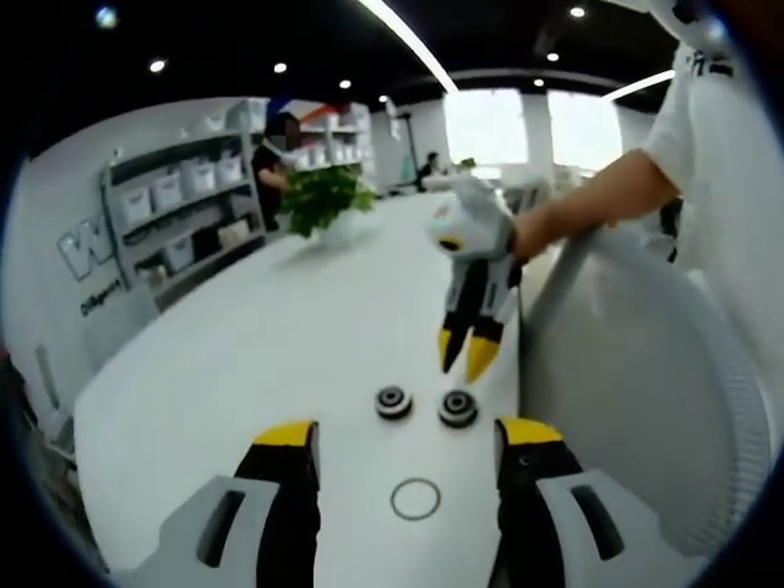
closer to camera (the green plant @ column 320, row 195 vs the small metal wheel @ column 393, row 403) ... the small metal wheel
measured distance the small metal wheel @ column 393, row 403 to the green plant @ column 320, row 195 ... 29 inches
